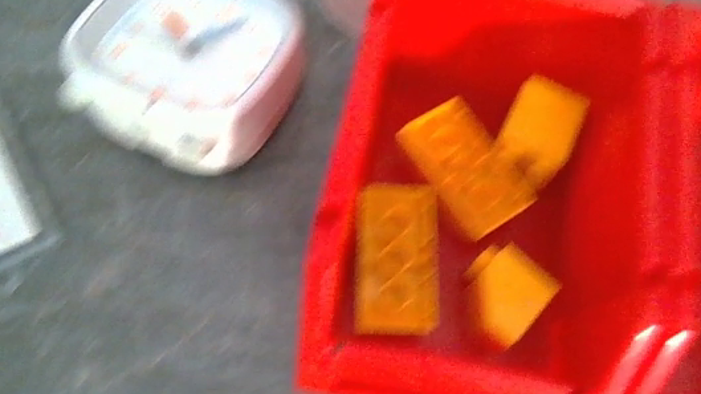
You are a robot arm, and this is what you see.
Suppose a coordinate system puts the orange block seen at <396, 296> at a lower x than the white alarm clock seen at <182, 61>. Toward which image side, left or right, does x increase?
[A] right
[B] left
[B]
Going by the picture, should the white alarm clock seen at <182, 61> be shifted left or right to make it less off-centre?
[A] left
[B] right
[B]
